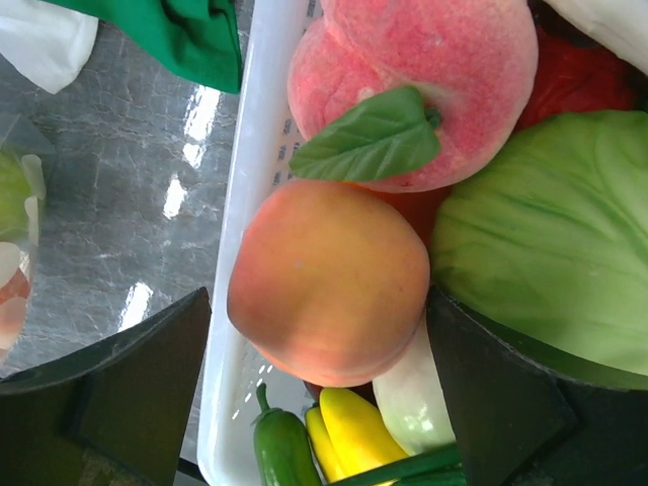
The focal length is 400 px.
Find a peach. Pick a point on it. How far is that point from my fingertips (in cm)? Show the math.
Where the fingertips would meet: at (317, 299), depth ≈ 14.9 cm
Peach: at (329, 284), depth ≈ 12.0 cm
Forward = object depth − fingertip depth = 12.0 − 14.9 = -2.9 cm
Right of the fingertips ≈ 0.4 cm
Down from the fingertips ≈ -0.9 cm
Straight-line distance = √(forward² + right² + down²) = √((-2.9)² + 0.4² + (-0.9)²) = 3.1 cm
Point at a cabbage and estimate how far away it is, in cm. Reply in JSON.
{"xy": [539, 247], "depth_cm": 11.5}
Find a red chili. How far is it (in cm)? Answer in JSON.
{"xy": [577, 78], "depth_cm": 14.7}
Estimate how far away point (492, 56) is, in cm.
9.9
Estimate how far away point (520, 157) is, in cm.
12.5
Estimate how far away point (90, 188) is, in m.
0.273
